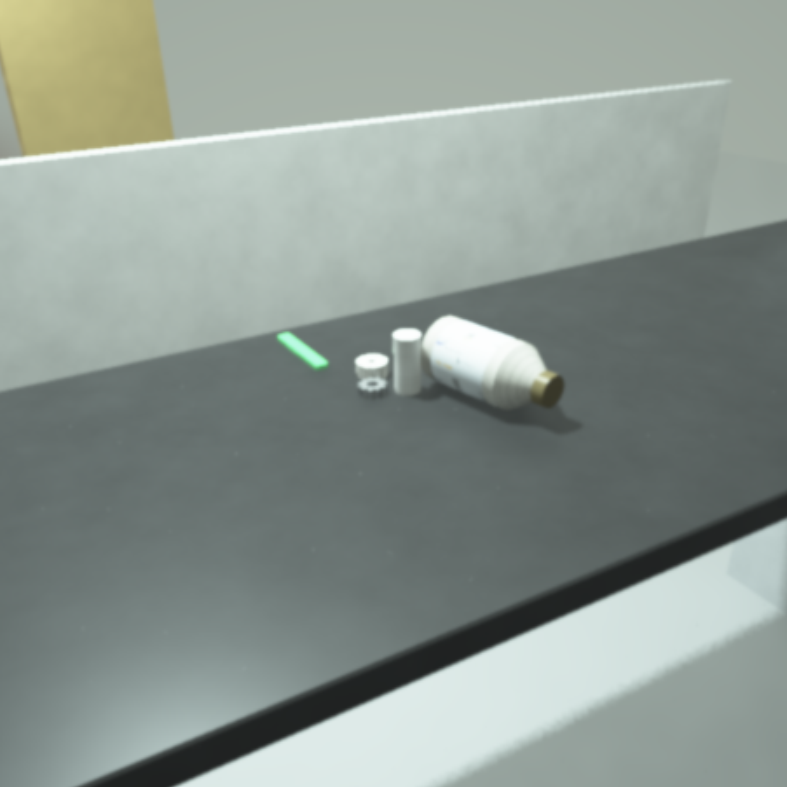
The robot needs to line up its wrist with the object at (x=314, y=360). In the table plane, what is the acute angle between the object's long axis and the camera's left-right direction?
59 degrees
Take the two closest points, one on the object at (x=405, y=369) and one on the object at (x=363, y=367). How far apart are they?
0.023 metres
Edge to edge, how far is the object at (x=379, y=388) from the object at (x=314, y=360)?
0.061 metres
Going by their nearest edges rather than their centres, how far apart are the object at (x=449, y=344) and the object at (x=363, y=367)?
0.042 metres
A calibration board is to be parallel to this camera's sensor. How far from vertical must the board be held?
26 degrees
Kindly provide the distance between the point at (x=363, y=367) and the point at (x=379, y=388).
0.040 metres
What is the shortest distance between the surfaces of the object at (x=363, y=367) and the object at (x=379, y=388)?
0.011 metres
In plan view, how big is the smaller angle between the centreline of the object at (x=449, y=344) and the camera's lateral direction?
49 degrees
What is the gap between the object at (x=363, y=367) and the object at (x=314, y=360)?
0.033 metres
